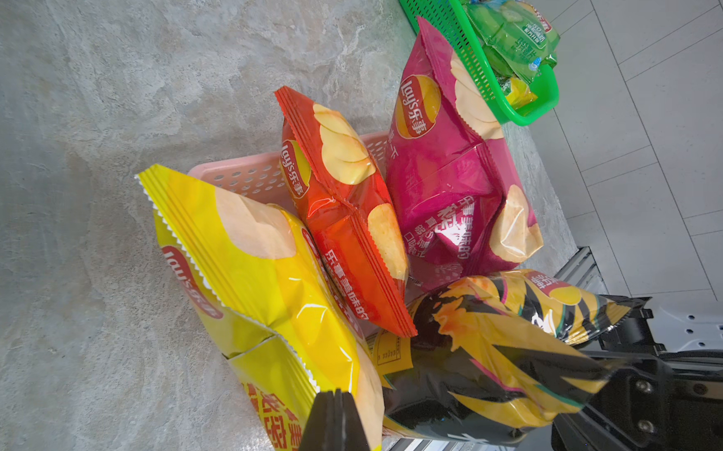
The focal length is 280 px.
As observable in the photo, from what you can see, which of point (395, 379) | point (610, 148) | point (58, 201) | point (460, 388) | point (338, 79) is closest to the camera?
point (460, 388)

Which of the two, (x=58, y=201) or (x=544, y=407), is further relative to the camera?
(x=58, y=201)

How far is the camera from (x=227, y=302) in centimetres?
11.0

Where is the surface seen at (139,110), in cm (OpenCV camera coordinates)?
(-22.4, -10.8, 26.7)

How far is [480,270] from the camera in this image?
231mm

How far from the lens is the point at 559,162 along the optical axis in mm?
778

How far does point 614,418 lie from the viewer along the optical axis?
7.03 inches

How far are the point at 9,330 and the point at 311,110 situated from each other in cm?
26.9

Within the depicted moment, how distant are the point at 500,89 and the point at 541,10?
15.60 inches

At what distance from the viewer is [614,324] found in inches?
7.25

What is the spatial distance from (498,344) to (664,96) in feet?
2.561

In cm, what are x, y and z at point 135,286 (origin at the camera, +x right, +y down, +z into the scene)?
(-20.2, 5.1, 22.6)

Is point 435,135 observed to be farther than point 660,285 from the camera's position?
No

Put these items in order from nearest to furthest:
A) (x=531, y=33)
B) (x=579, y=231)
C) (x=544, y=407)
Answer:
(x=544, y=407) < (x=531, y=33) < (x=579, y=231)

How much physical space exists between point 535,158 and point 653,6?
0.296 metres

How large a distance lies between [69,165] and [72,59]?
3.97 inches

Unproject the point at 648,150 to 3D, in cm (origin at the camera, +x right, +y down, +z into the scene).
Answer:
(60.7, -14.7, 66.4)

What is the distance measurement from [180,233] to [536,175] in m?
0.798

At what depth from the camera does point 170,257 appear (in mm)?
119

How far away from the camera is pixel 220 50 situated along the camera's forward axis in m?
0.334

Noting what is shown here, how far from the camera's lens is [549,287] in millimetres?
197

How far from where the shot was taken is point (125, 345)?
0.211 m

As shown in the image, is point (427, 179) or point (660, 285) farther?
point (660, 285)
